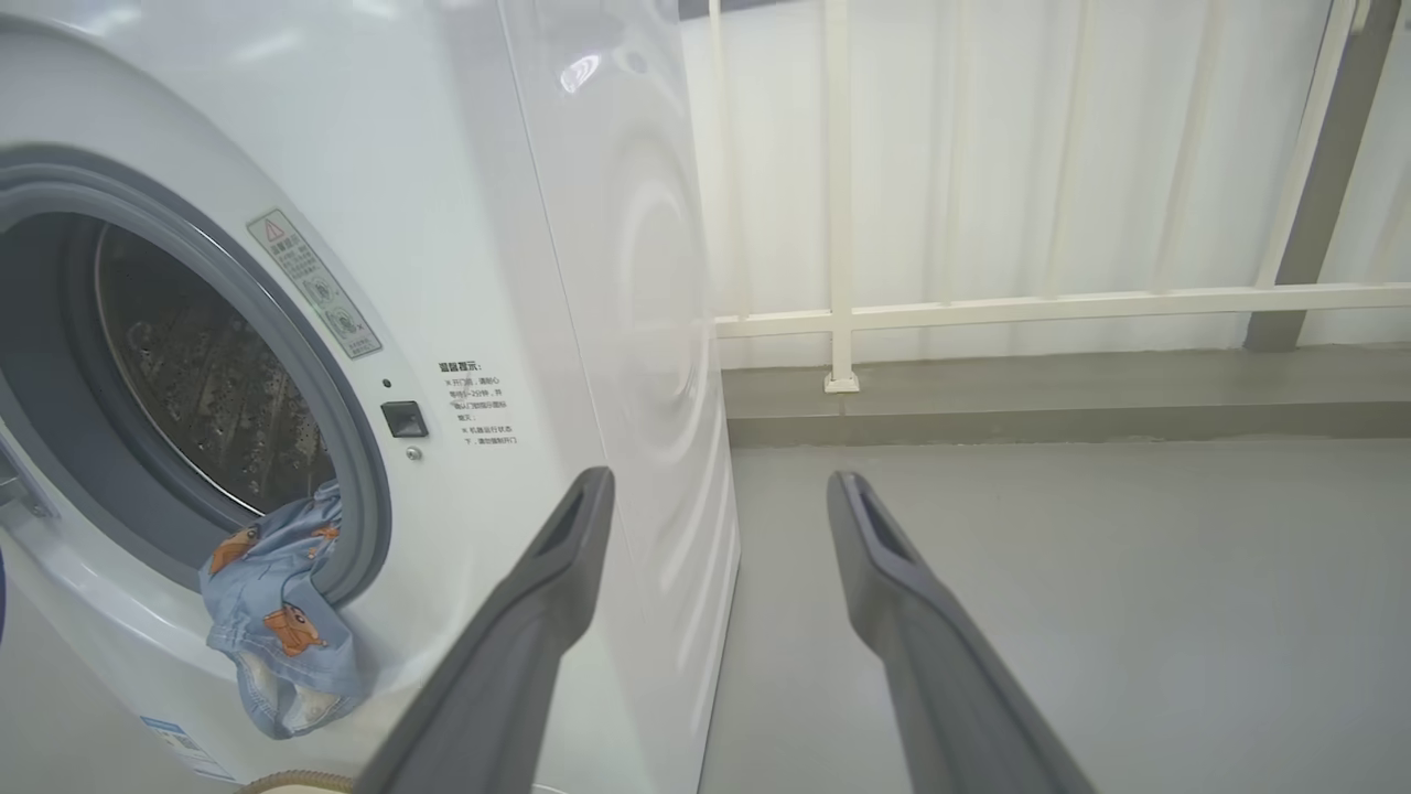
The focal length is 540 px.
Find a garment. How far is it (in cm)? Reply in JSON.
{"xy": [281, 635], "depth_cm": 39.5}
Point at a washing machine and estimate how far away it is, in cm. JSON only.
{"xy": [355, 263], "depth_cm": 24.3}
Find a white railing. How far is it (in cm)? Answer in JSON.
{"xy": [844, 318], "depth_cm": 114.4}
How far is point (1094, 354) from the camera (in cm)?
118.1
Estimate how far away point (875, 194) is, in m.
1.045
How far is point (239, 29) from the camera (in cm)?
20.6
